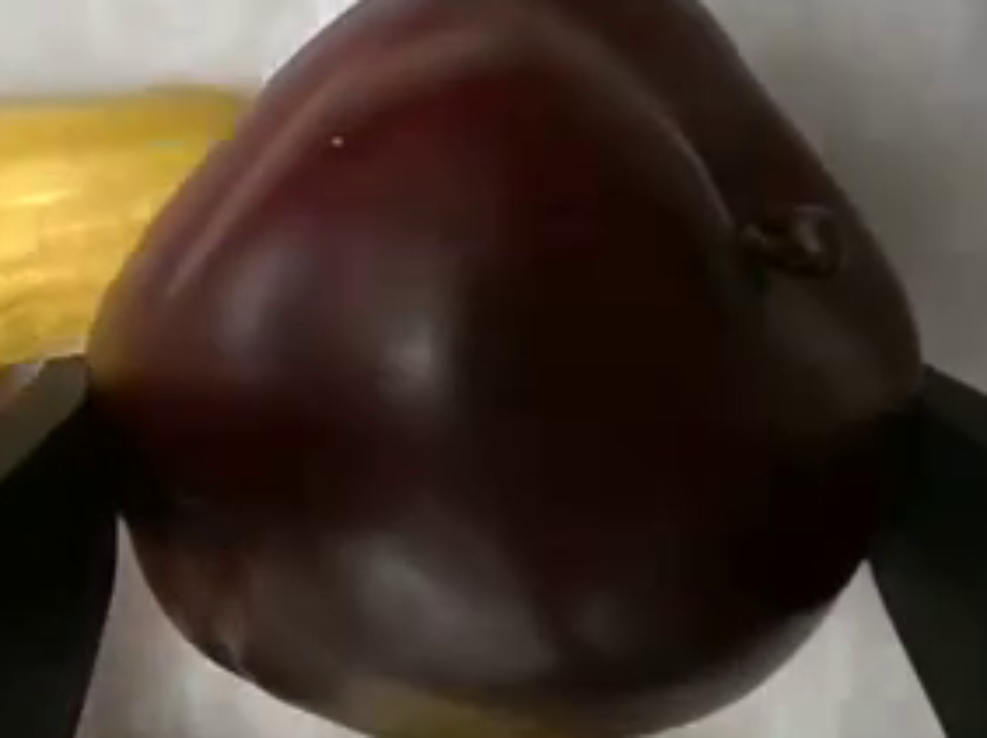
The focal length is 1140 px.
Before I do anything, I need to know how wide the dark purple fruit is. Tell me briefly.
roughly 6 cm

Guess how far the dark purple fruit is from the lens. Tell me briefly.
Around 7 cm.

